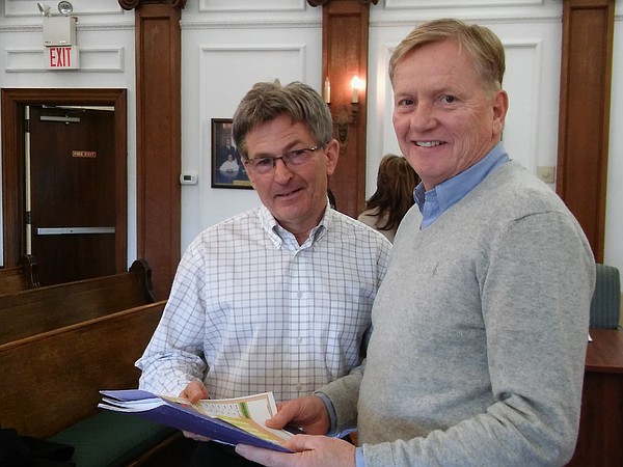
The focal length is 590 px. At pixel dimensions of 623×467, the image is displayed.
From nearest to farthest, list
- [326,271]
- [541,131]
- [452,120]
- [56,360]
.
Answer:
[452,120] → [326,271] → [56,360] → [541,131]

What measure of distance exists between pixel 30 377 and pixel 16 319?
938 mm

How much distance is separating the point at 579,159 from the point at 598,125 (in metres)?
0.30

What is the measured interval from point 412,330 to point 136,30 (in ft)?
16.2

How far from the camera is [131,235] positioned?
17.9 ft

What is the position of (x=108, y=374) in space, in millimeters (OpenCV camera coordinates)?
(-933, 649, 2796)

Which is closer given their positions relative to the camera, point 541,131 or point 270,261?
point 270,261

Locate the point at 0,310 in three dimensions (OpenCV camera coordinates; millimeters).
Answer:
(-1568, 391, 3097)

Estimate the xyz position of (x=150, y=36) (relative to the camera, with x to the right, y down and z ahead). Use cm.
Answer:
(-139, -171, 523)

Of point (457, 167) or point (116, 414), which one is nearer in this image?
point (457, 167)

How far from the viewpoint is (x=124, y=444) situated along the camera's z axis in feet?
8.04

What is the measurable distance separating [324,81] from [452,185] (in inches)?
157

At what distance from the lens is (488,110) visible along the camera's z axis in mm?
1041

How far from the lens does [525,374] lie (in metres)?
0.85

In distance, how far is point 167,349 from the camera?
4.87ft

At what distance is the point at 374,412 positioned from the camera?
3.65 feet

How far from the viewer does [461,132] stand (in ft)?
3.39

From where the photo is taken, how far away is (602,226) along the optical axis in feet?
14.8

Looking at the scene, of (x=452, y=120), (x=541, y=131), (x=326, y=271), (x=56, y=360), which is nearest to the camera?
(x=452, y=120)

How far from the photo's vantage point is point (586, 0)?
440 cm

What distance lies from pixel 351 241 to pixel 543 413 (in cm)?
78

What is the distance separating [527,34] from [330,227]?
12.5 ft

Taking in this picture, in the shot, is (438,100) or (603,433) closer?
(438,100)
